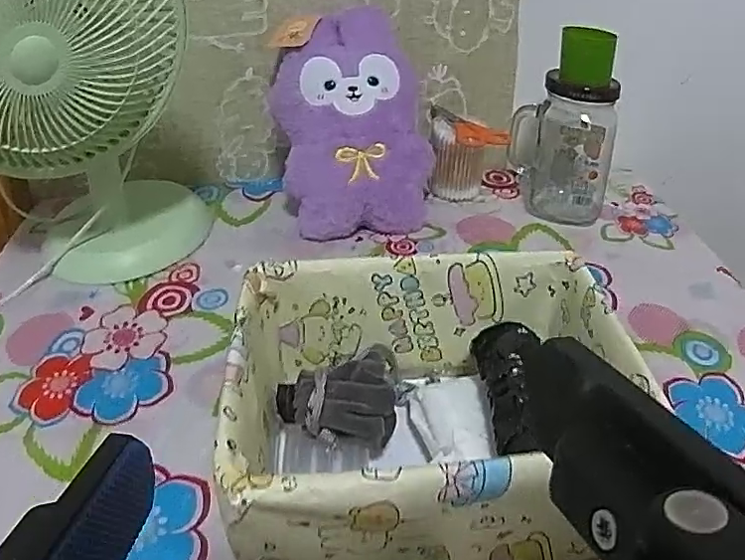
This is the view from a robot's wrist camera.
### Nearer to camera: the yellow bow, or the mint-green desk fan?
The mint-green desk fan

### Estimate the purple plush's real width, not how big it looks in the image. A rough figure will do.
Roughly 120 mm

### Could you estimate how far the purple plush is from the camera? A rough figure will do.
Roughly 531 mm

